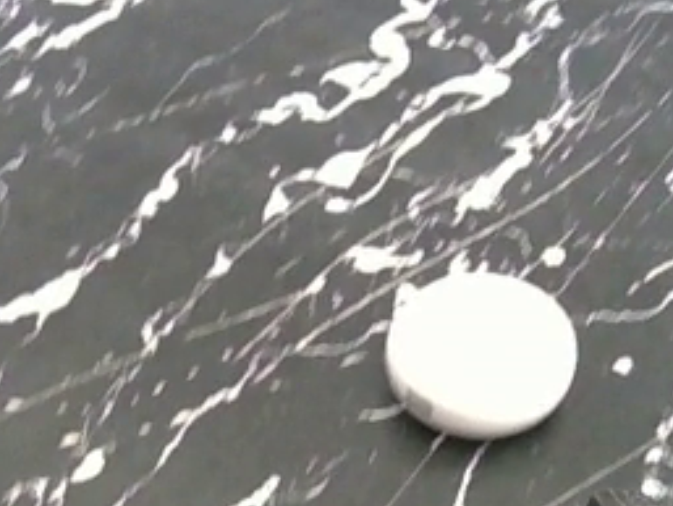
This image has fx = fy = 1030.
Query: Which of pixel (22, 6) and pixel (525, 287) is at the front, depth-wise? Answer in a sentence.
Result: That's pixel (525, 287).
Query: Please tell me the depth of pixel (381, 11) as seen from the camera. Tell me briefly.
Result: Roughly 17.5 inches.
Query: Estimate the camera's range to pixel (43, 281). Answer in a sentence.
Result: It's about 12.4 inches away.
